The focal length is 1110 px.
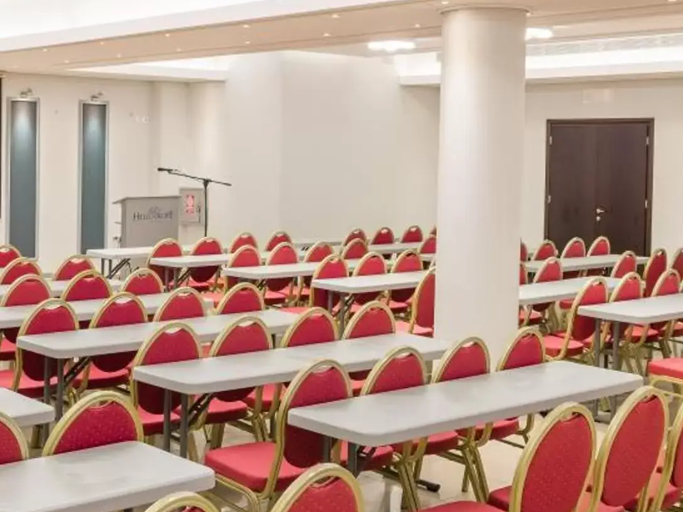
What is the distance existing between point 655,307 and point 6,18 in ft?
28.5

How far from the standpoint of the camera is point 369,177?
17.5m

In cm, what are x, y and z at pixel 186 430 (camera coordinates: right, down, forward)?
(-82, 91, 580)

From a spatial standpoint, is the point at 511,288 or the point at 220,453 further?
the point at 511,288

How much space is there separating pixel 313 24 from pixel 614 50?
717 cm

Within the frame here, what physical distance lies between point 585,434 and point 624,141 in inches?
531

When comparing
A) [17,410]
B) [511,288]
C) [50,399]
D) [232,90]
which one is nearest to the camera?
[17,410]

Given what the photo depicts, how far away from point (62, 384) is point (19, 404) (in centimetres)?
187

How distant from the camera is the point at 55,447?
412 cm

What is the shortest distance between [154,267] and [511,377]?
692cm

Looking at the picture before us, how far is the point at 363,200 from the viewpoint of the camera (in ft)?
57.1

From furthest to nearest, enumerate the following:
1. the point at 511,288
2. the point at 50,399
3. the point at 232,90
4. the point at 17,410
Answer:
1. the point at 232,90
2. the point at 511,288
3. the point at 50,399
4. the point at 17,410

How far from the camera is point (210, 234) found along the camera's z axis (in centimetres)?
1753

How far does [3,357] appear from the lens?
8344 millimetres

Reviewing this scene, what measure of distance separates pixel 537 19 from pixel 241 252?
4.21 meters

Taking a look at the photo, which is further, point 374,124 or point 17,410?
point 374,124

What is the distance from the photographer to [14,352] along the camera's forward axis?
8316 mm

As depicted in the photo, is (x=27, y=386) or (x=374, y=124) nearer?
(x=27, y=386)

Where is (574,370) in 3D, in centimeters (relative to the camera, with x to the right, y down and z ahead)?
(126, 62, 614)

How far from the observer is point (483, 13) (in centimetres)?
884

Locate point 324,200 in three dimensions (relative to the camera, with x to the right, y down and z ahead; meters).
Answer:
(-0.28, -0.84, 16.72)

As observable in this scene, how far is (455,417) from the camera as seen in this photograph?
487cm

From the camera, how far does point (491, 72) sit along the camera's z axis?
883 centimetres
